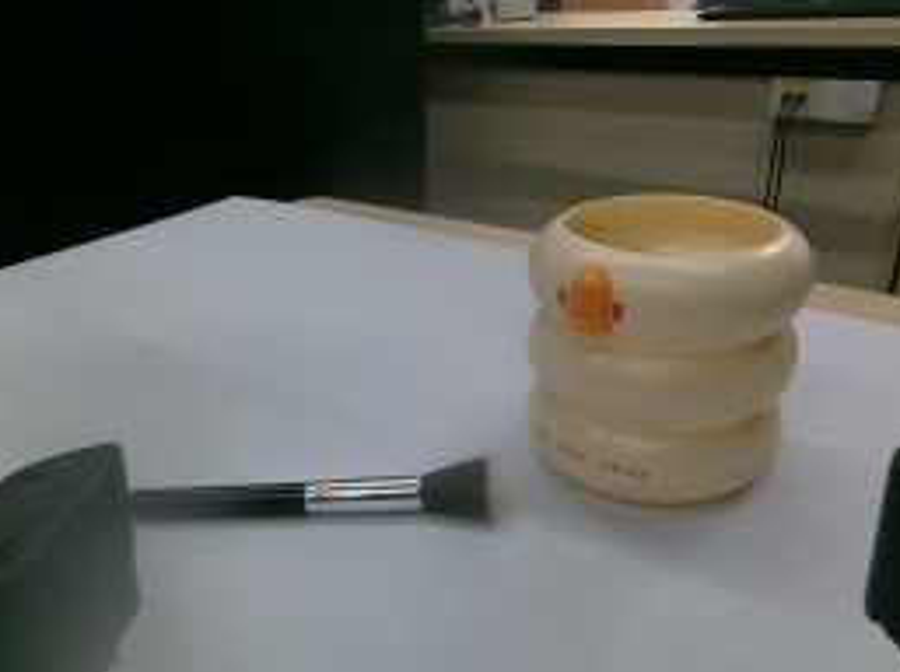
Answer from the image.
is the cream ribbed cup over 5.8 centimetres wide Answer: Yes
Work out how far the cream ribbed cup at column 670, row 344 is from the short black makeup brush at column 316, row 495. Use cm. No need to be exact. Don't use digits. Answer: Fourteen centimetres
how far away is the cream ribbed cup from the camera in this shot
Use cm. No need to be exact. Don't use digits. Answer: Twenty-five centimetres
